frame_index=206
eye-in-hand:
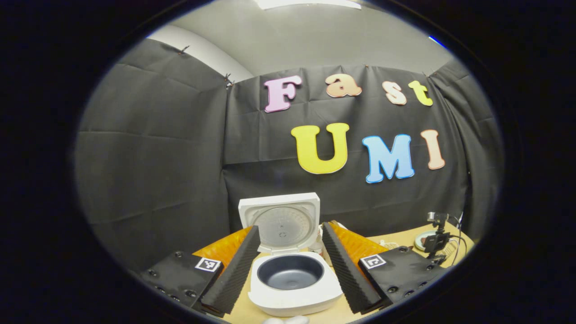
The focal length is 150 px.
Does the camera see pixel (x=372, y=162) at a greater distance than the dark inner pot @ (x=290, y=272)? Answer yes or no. Yes
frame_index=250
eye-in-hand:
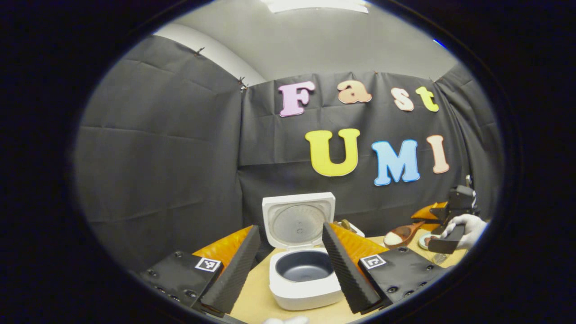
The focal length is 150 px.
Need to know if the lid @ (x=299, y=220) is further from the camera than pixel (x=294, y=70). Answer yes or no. No
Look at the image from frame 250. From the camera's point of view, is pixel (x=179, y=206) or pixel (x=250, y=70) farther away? Pixel (x=250, y=70)
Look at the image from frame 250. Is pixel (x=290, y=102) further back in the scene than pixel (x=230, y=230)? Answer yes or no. Yes
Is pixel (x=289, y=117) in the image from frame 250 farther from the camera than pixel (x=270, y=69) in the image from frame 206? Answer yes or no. No
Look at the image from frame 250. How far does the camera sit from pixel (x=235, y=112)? Approximately 106 cm
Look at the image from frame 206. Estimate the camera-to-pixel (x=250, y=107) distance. Approximately 99 cm
